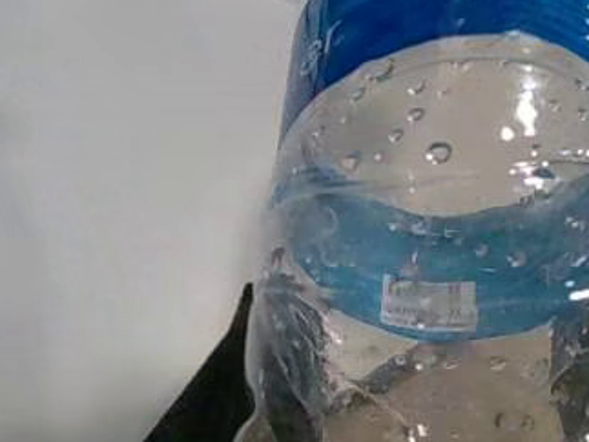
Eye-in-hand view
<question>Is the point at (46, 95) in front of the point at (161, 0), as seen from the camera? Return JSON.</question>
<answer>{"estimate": true}</answer>
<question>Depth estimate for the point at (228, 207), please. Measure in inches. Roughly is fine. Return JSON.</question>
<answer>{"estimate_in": 8}</answer>
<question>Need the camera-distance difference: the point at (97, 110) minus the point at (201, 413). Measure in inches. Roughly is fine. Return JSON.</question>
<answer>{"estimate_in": 6}</answer>
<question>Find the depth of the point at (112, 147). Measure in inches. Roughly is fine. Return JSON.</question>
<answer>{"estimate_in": 8}</answer>
